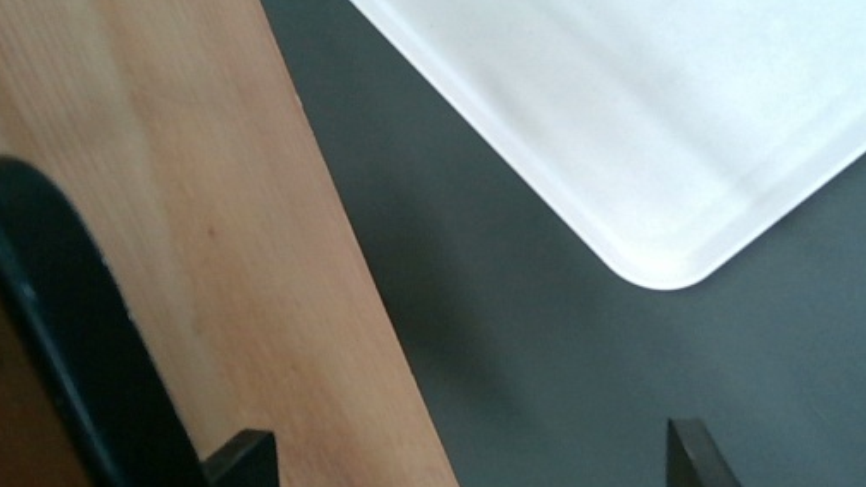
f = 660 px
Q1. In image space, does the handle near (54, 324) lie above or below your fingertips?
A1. above

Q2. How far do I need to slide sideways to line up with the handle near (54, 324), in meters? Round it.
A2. left 0.05 meters

